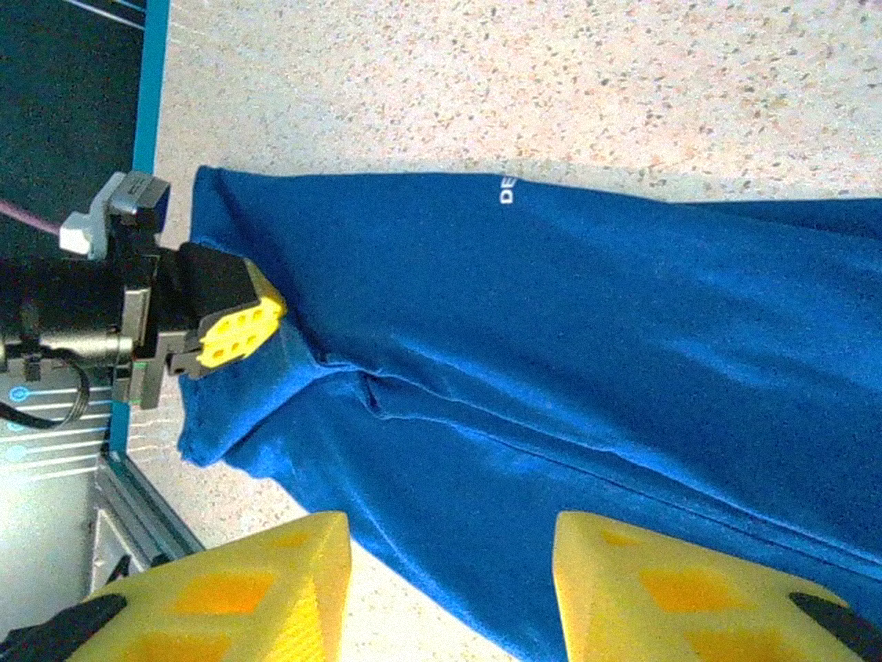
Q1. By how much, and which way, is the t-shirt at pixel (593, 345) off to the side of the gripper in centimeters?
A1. Right by 6.2 cm.

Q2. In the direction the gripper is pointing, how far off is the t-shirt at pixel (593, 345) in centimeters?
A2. 13.8 cm.

